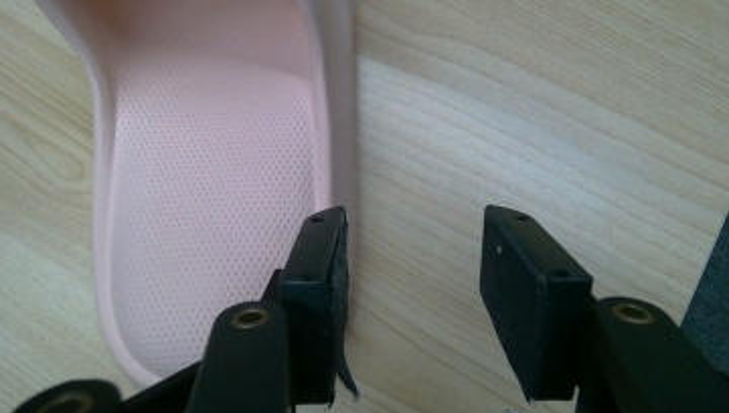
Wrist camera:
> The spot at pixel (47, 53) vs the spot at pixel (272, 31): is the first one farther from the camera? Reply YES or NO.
YES.
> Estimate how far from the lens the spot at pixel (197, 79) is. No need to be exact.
161 millimeters.
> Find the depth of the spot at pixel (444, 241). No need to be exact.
168 millimeters.
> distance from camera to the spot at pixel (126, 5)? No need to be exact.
173 millimeters.
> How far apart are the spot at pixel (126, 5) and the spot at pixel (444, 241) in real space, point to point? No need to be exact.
153 millimeters.
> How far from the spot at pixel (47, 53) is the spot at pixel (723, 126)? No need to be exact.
288 millimeters.
